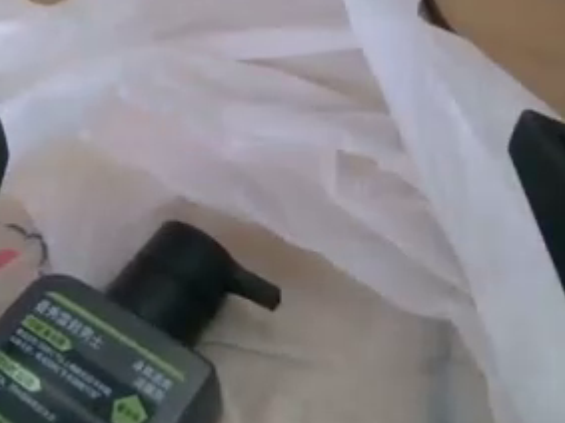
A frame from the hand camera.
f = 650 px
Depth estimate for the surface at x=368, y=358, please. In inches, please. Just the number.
7.8

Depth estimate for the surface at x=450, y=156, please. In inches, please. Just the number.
6.3

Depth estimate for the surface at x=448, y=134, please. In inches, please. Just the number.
6.3

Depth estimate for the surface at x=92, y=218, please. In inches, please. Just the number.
7.8

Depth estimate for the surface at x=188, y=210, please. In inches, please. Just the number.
8.2

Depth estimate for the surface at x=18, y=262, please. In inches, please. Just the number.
7.7

